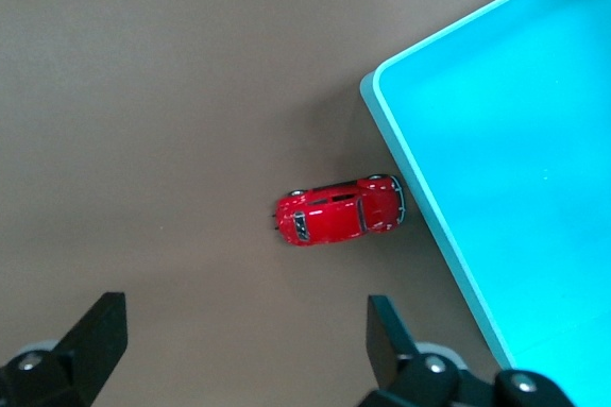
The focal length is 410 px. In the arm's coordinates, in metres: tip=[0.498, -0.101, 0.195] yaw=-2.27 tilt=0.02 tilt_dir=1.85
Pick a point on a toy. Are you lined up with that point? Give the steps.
Toy: pixel (346, 210)
Where the gripper would land: (265, 191)
Error right in the image ≈ 0.065 m
Error up in the image ≈ -0.009 m
Image right, in the arm's axes = (cos(yaw), sin(yaw)) = (cos(-2.27), sin(-2.27)) = (-0.644, -0.765)
Image up, in the arm's axes = (-sin(yaw), cos(yaw)) = (0.765, -0.644)
Move = error right · image right + error up · image up = 0.065 · (-0.644, -0.765) + (-0.009) · (0.765, -0.644) = (-0.049, -0.044) m
New position = tip + move = (0.498, -0.101) + (-0.049, -0.044) = (0.449, -0.145) m
Length of the move = √((-0.049)² + (-0.044)²) = 0.066 m
Lined up (within 0.02 m)? 0.066 ≥ 0.02, so no
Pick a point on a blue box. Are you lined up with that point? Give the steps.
Blue box: pixel (493, 113)
Where the gripper would land: (265, 191)
Error right in the image ≈ 0.195 m
Error up in the image ≈ 0.068 m
Image right, in the arm's axes = (cos(yaw), sin(yaw)) = (cos(-2.27), sin(-2.27)) = (-0.644, -0.765)
Image up, in the arm's axes = (-sin(yaw), cos(yaw)) = (0.765, -0.644)
Move = error right · image right + error up · image up = 0.195 · (-0.644, -0.765) + 0.068 · (0.765, -0.644) = (-0.074, -0.193) m
New position = tip + move = (0.498, -0.101) + (-0.074, -0.193) = (0.424, -0.294) m
Length of the move = √((-0.074)² + (-0.193)²) = 0.207 m
Lined up (within 0.02 m)? 0.207 ≥ 0.02, so no
